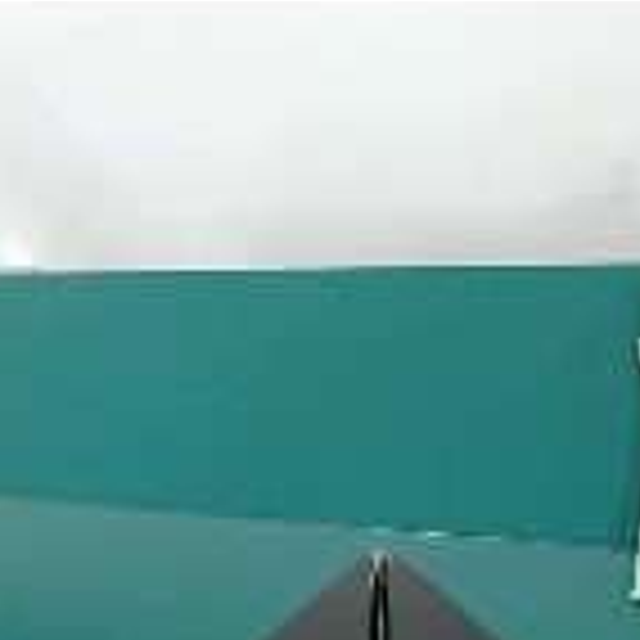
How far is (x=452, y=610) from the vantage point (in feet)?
0.464

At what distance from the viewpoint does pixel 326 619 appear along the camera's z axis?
0.446 ft

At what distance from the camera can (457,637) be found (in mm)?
131

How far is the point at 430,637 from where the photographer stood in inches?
5.17
